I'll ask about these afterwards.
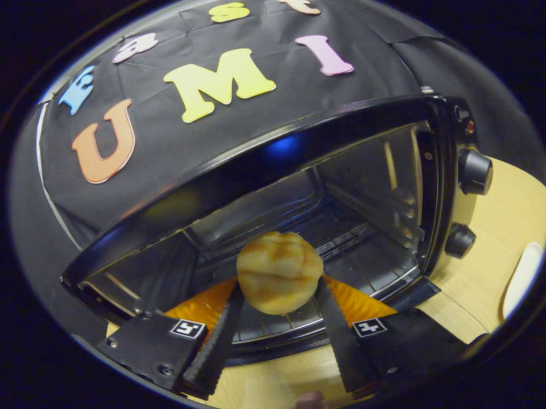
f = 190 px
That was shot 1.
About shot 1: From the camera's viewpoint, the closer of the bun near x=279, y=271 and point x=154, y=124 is the bun near x=279, y=271.
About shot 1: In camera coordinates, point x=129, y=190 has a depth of 49 cm.
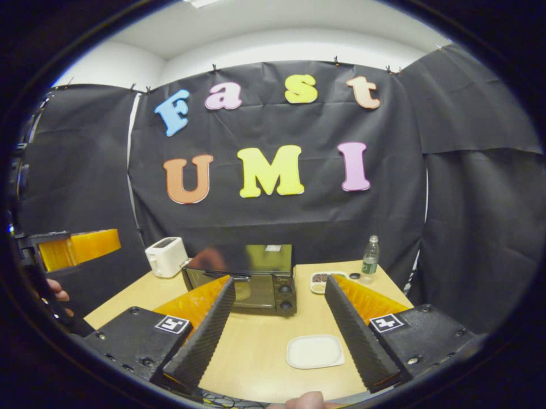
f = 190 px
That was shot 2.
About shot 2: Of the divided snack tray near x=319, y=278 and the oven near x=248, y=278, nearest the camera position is the oven.
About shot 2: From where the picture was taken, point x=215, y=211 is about 104 cm away.
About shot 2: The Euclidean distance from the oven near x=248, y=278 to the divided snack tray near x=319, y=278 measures 34 cm.
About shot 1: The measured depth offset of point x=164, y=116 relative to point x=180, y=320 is 43 cm.
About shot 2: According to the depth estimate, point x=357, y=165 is 95 cm from the camera.
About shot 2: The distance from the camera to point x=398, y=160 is 88 cm.
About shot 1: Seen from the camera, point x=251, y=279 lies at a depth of 12 cm.
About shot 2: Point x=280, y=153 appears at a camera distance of 103 cm.
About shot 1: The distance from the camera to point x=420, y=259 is 12 cm.
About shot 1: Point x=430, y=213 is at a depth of 10 cm.
